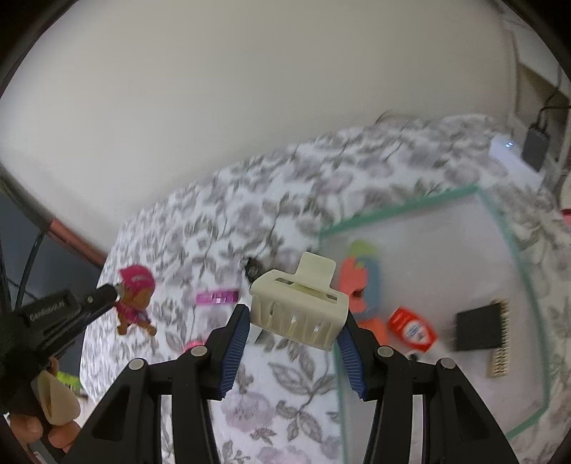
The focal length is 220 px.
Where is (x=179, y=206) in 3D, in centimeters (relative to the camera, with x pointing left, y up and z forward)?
(29.0, 11.9, 52.0)

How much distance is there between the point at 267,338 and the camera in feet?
0.825

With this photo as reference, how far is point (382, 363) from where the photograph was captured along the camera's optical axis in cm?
6.8

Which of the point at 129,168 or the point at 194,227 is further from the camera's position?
the point at 129,168

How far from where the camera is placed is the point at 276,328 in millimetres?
109

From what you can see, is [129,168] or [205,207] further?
[129,168]

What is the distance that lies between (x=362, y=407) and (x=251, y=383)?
0.132m

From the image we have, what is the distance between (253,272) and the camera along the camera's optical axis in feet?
0.897

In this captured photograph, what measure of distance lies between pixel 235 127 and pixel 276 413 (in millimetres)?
531

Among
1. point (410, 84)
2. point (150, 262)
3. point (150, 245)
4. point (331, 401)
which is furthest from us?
point (150, 245)

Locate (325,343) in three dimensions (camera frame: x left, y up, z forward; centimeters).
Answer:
(-1.8, -4.7, 10.5)

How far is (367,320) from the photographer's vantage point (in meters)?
0.190

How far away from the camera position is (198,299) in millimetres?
316

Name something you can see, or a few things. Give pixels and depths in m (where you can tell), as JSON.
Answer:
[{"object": "red packet", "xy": [412, 328], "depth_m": 0.171}, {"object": "pink hair clip", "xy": [217, 296], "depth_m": 0.302}, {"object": "black comb", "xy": [482, 327]}, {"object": "orange toy", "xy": [360, 282], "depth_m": 0.203}, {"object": "charger", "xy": [535, 146]}]

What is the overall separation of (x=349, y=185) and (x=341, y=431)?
0.320m

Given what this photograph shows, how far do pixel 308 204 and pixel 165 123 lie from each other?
17.18 inches

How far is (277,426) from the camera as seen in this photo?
190 mm

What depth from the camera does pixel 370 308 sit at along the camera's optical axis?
0.181 meters
